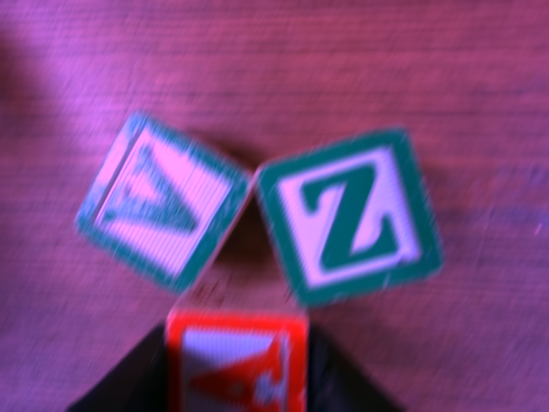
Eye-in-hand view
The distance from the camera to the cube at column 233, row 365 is 7.7 centimetres.
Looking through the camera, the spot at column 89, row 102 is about 10.5 centimetres away.
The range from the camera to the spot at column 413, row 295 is 10.7 centimetres.
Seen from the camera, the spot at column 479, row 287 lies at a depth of 10.7 centimetres.
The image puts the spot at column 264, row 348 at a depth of 7.6 centimetres.
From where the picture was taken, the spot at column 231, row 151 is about 10.5 centimetres away.
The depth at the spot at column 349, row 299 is 10.8 centimetres.
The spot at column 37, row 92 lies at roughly 10.5 centimetres from the camera.
